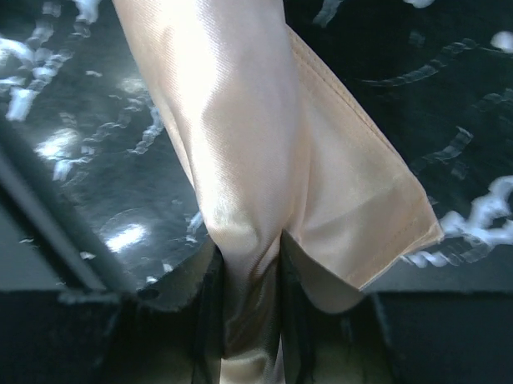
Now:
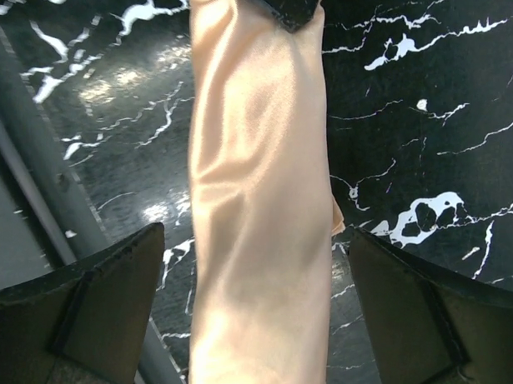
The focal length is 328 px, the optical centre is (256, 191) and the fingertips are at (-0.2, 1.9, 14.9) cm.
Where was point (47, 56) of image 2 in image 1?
[7, 64]
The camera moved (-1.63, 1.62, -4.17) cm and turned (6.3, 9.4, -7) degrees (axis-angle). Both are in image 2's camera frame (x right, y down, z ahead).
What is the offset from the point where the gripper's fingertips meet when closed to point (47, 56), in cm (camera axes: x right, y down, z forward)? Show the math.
Match in image 1: (7, 64)
Lens distortion: small
Without the rotation = (7, 64) rotated by (-6.3, -9.4, 7) degrees = (-58, 53)
Parallax in x = -58 - 47 = -105 px
Pixels from centre = -58 - 256 = -314 px
Depth = (focal length * move right - pixels from centre * move ahead) / parallax = (328 * (-1.63) - (-314) * (-4.17)) / (-105) = (-534.64 - 1309.38) / (-105) = -1844.02 / (-105) = 17.6 cm
Right of the camera: about -11.4 cm
Down from the camera: about -7.4 cm
Offset = (right, down, depth) - fingertips = (-11.4, -7.4, 17.6) - (-0.2, 1.9, 14.9) = (-11.2, -9.3, 2.7) cm
Between the fingers? no
